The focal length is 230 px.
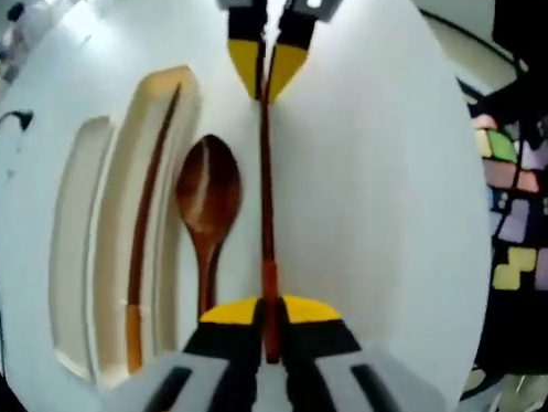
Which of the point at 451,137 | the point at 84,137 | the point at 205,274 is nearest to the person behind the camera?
the point at 205,274

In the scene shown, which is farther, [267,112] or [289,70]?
[267,112]

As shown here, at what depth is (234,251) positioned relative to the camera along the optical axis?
131 millimetres

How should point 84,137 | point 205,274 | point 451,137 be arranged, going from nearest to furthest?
1. point 205,274
2. point 451,137
3. point 84,137

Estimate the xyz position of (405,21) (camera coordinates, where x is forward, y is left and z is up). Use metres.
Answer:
(0.187, -0.169, 0.232)

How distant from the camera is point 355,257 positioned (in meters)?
0.126

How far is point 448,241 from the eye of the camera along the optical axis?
12.4cm

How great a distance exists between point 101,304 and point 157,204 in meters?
0.083

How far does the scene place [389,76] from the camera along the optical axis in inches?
6.29

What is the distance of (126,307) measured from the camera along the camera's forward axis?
0.116m

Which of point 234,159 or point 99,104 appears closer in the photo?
point 234,159

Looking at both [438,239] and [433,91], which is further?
[433,91]

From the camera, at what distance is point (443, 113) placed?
0.149 m

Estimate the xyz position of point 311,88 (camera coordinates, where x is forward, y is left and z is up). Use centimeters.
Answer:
(15.8, -2.9, 8.8)

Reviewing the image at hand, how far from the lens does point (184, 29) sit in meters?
0.196

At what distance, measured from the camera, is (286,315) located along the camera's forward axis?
0.087m

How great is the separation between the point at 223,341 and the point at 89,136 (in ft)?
0.712

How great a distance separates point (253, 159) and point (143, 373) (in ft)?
0.423

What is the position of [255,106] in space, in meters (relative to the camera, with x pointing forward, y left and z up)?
(0.156, 0.014, 0.071)

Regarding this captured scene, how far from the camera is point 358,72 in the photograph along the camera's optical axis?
162 millimetres

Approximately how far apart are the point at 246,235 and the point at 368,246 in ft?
0.238

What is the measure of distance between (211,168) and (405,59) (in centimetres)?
20.9
